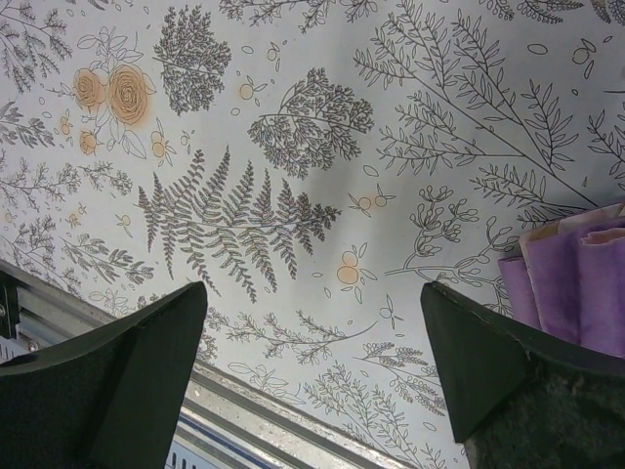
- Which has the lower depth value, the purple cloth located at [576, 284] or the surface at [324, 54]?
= purple cloth located at [576, 284]
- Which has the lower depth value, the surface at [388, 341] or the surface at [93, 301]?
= surface at [388, 341]
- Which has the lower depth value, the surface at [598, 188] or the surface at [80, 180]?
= surface at [598, 188]
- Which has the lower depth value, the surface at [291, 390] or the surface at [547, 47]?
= surface at [547, 47]
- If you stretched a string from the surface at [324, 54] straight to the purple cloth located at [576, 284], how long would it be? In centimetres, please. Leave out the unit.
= 16.1
